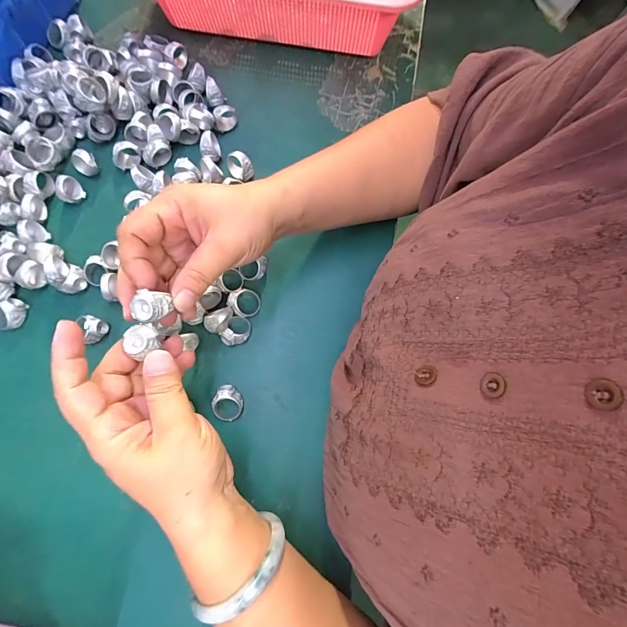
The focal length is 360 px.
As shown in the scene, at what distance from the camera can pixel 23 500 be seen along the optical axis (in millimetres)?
295

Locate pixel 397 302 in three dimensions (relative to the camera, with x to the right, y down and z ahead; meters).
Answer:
(0.056, -0.008, 0.240)

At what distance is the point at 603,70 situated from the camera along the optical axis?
0.604 ft

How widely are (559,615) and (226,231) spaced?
0.799ft

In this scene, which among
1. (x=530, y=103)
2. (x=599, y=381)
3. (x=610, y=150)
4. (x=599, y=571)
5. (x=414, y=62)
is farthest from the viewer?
(x=414, y=62)

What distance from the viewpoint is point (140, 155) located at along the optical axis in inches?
14.29

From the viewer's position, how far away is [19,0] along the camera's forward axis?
0.357m

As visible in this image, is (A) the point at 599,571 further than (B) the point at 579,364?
No

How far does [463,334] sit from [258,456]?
199mm

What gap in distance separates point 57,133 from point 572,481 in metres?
0.480

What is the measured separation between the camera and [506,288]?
19.1cm

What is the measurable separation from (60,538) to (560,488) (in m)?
0.350

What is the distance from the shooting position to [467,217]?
0.222 meters

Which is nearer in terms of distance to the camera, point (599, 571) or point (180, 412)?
point (599, 571)

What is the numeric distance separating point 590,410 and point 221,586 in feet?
0.694

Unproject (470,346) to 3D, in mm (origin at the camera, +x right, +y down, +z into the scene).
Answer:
(86, 18, 196)

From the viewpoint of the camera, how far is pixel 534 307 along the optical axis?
179mm

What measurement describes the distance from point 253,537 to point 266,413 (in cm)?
10.6

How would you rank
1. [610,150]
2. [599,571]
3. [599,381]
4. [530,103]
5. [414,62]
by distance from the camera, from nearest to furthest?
1. [599,571]
2. [599,381]
3. [610,150]
4. [530,103]
5. [414,62]

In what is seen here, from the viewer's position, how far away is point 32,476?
0.301 meters

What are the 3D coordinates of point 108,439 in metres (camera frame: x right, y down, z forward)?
(-0.112, 0.069, 0.198)

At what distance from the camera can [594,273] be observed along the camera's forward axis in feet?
0.548

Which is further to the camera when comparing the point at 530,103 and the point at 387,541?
the point at 530,103
